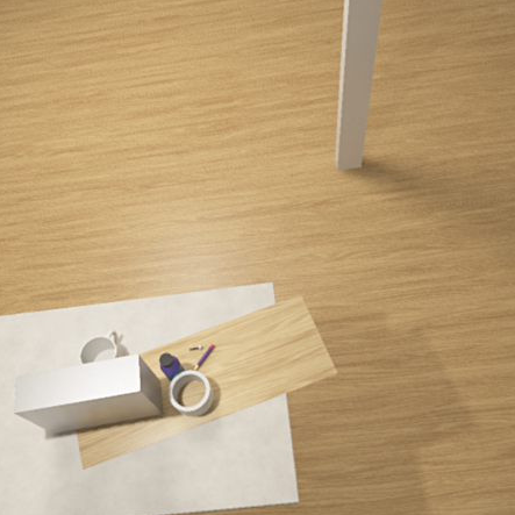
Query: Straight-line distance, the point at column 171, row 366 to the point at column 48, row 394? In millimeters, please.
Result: 252
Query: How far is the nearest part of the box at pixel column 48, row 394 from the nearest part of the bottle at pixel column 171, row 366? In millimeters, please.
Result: 18
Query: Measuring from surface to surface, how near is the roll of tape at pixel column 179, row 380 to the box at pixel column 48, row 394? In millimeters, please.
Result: 27
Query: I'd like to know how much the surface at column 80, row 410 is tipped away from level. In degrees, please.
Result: 90
